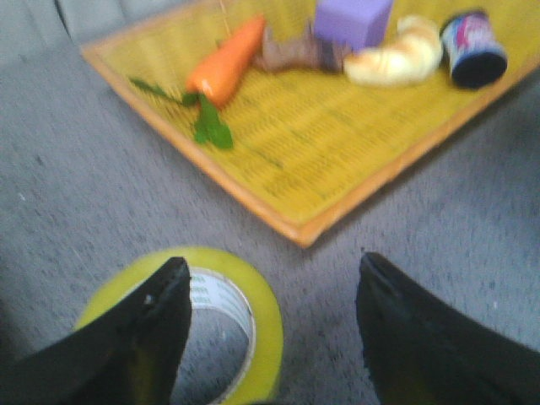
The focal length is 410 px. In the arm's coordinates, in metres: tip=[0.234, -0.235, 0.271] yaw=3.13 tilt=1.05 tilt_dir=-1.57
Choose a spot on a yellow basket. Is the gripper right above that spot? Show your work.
Yellow basket: pixel (321, 139)
Where the gripper would land: (267, 400)
Offset right in the picture ≈ 0.046 m
Offset up in the picture ≈ 0.223 m
Picture right, in the arm's axes = (cos(yaw), sin(yaw)) = (cos(3.13), sin(3.13)) = (-1.000, 0.012)
Picture up, in the arm's axes = (-sin(yaw), cos(yaw)) = (-0.012, -1.000)
Move = offset right · picture right + offset up · picture up = 0.046 · (-1.000, 0.012) + 0.223 · (-0.012, -1.000) = (-0.049, -0.222) m
Goal = tip + move = (0.234, -0.235) + (-0.049, -0.222) = (0.185, -0.457) m
Distance to move = √((-0.049)² + (-0.222)²) = 0.227 m
Lined up (within 0.02 m)? 0.227 ≥ 0.02, so no
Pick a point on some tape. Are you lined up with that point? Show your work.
Tape: pixel (228, 286)
Where the gripper would land: (267, 400)
Offset right in the picture ≈ -0.024 m
Offset up in the picture ≈ 0.061 m
Picture right, in the arm's axes = (cos(yaw), sin(yaw)) = (cos(3.13), sin(3.13)) = (-1.000, 0.012)
Picture up, in the arm's axes = (-sin(yaw), cos(yaw)) = (-0.012, -1.000)
Move = offset right · picture right + offset up · picture up = -0.024 · (-1.000, 0.012) + 0.061 · (-0.012, -1.000) = (0.023, -0.061) m
Goal = tip + move = (0.234, -0.235) + (0.023, -0.061) = (0.257, -0.296) m
Distance to move = √(0.023² + (-0.061)²) = 0.065 m
Lined up (within 0.02 m)? 0.065 ≥ 0.02, so no
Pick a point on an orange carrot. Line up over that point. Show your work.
Orange carrot: pixel (216, 76)
Where the gripper would land: (267, 400)
Offset right in the picture ≈ -0.049 m
Offset up in the picture ≈ 0.269 m
Picture right, in the arm's axes = (cos(yaw), sin(yaw)) = (cos(3.13), sin(3.13)) = (-1.000, 0.012)
Picture up, in the arm's axes = (-sin(yaw), cos(yaw)) = (-0.012, -1.000)
Move = offset right · picture right + offset up · picture up = -0.049 · (-1.000, 0.012) + 0.269 · (-0.012, -1.000) = (0.046, -0.270) m
Goal = tip + move = (0.234, -0.235) + (0.046, -0.270) = (0.280, -0.505) m
Distance to move = √(0.046² + (-0.270)²) = 0.274 m
Lined up before the move (within 0.02 m)? 0.274 ≥ 0.02, so no
